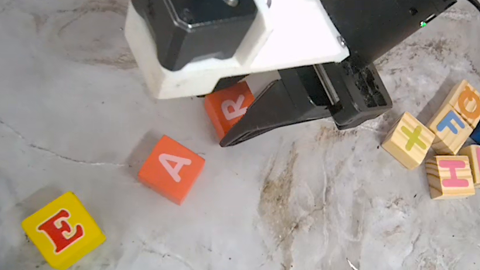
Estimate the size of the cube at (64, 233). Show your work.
Actual size ≈ 3.2 cm
Edge pixels: (44, 206), (82, 257)
Size in the image = √((82 - 44)² + (257 - 206)²) = 64 px
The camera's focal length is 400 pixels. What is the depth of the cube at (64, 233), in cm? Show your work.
Depth = focal length × actual size / size in the image = 400 × 3.2 / 64 = 20.0 cm
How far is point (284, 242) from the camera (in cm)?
26.2
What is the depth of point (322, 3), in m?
0.185
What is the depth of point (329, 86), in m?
0.190
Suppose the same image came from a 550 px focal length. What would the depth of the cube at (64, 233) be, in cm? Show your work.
Depth = focal length × actual size / size in the image = 550 × 3.2 / 64 = 27.5 cm
